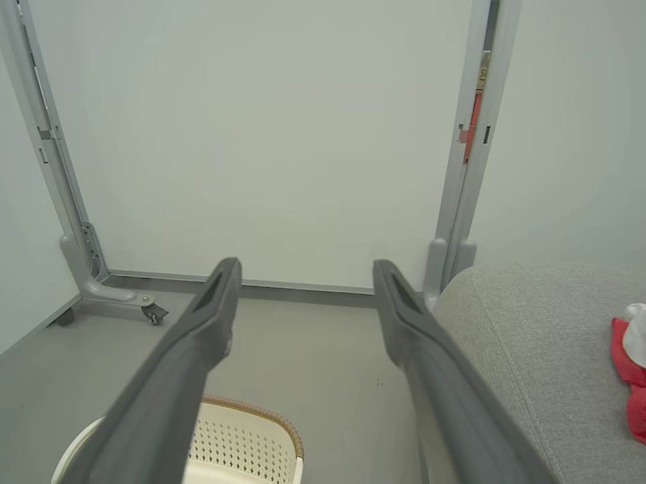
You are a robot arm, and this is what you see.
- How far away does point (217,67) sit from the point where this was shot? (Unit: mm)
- 696 millimetres.
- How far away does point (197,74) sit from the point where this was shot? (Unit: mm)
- 706 millimetres.
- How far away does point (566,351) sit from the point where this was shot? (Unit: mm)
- 334 millimetres.
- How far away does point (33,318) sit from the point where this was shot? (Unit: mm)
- 700 millimetres.
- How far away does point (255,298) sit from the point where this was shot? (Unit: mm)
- 973 millimetres.
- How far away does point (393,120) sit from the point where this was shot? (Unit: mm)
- 719 millimetres.
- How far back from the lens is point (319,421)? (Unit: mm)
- 630 millimetres.
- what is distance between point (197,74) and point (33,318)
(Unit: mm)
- 680 millimetres.
